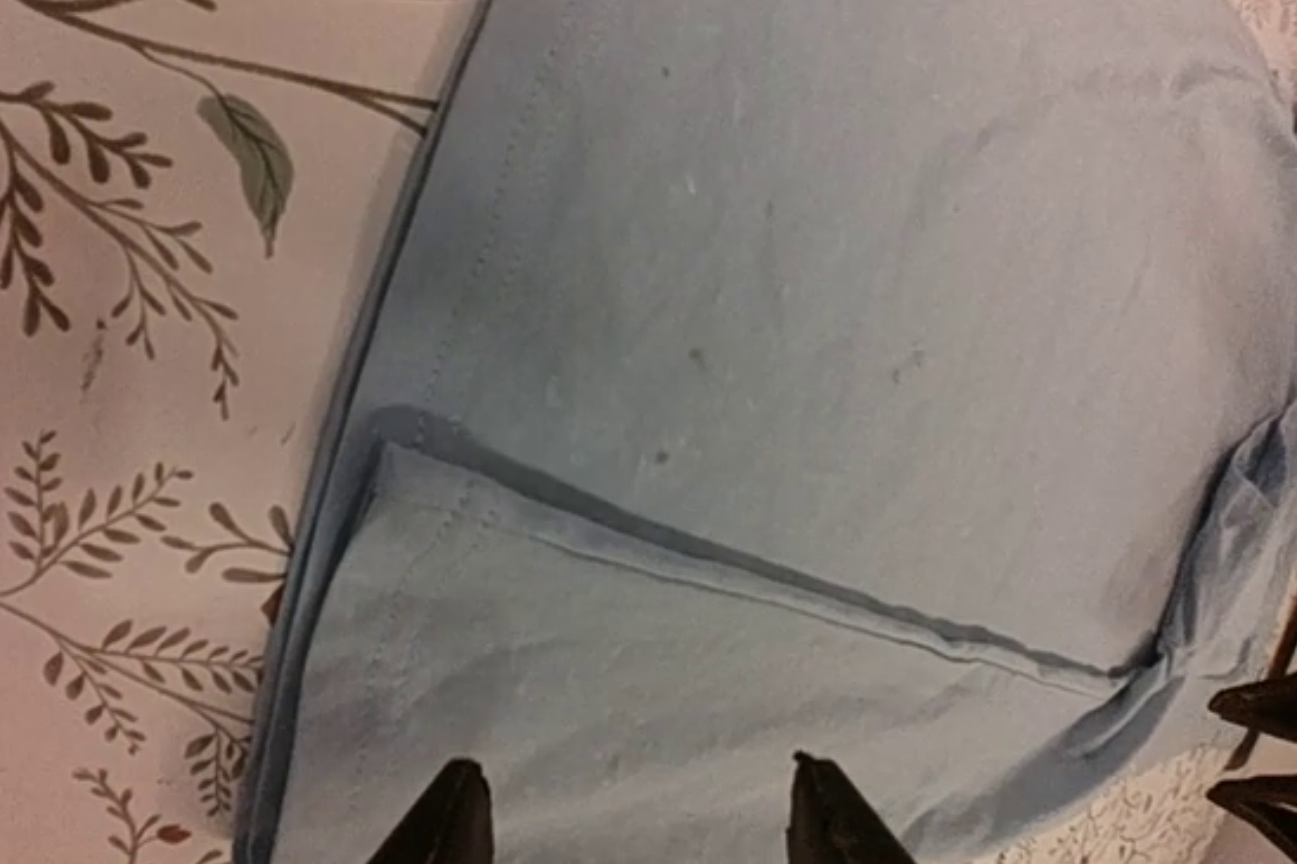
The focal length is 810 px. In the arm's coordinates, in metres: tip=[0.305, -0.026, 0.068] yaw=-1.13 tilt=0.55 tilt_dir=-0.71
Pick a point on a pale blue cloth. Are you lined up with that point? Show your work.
Pale blue cloth: pixel (874, 273)
Going straight down, the gripper lands at: (472, 587)
Offset right in the image ≈ 0.101 m
Offset up in the image ≈ 0.055 m
Image right, in the arm's axes = (cos(yaw), sin(yaw)) = (cos(-1.13), sin(-1.13)) = (0.427, -0.904)
Image up, in the arm's axes = (-sin(yaw), cos(yaw)) = (0.904, 0.427)
Move = offset right · image right + offset up · image up = 0.101 · (0.427, -0.904) + 0.055 · (0.904, 0.427) = (0.093, -0.068) m
Target = tip + move = (0.305, -0.026) + (0.093, -0.068) = (0.398, -0.094) m
Length of the move = √(0.093² + (-0.068)²) = 0.115 m
Lined up (within 0.02 m)? 0.115 ≥ 0.02, so no
